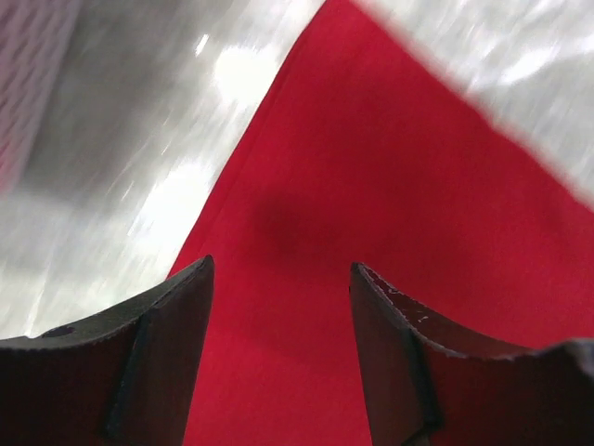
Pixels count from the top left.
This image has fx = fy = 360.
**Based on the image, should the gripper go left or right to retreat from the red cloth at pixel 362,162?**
left

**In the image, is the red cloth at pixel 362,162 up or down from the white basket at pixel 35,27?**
down

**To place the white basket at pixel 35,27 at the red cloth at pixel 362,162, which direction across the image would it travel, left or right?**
right

